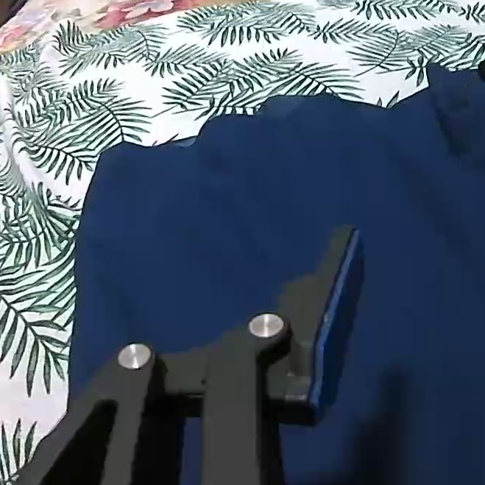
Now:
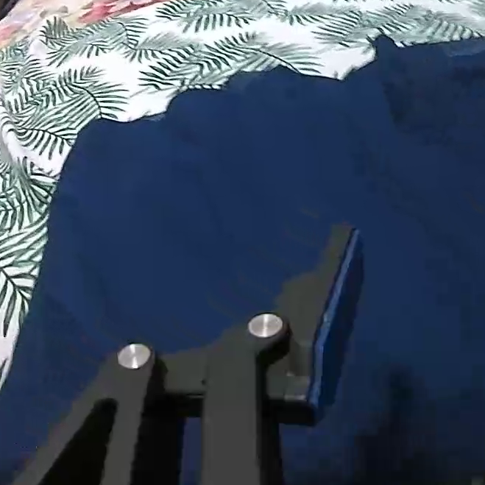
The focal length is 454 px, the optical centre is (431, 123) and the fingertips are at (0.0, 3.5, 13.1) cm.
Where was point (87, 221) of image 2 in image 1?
[111, 247]
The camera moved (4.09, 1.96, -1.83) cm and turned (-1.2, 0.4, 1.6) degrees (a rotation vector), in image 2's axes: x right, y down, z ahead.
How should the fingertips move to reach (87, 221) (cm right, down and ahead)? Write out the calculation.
Same point in image 1: (111, 247)
Lens distortion: too large to triangulate
Depth ~ 20.2 cm
Right of the camera ~ -19.9 cm
Down from the camera ~ 5.6 cm
Offset = (right, down, depth) - fingertips = (-19.9, 5.6, 20.2) - (0.0, 3.5, 13.1) = (-19.9, 2.1, 7.1) cm
Would the fingertips close on that exact spot? no
